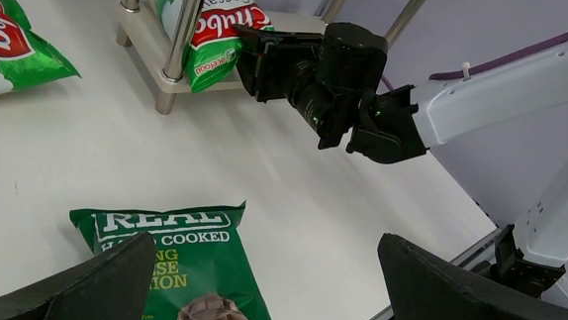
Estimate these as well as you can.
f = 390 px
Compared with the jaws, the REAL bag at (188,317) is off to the left.
